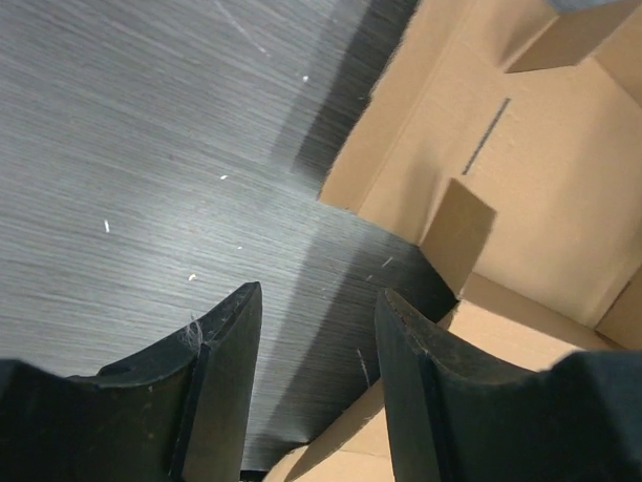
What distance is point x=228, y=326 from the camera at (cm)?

Around 10.2 centimetres

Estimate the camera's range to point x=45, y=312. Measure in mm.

Around 232 millimetres

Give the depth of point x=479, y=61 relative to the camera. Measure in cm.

Around 26.4 centimetres

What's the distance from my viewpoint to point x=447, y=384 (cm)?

Around 6.5 centimetres

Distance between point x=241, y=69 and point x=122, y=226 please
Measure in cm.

Around 10.8 centimetres

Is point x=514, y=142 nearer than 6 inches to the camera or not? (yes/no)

No

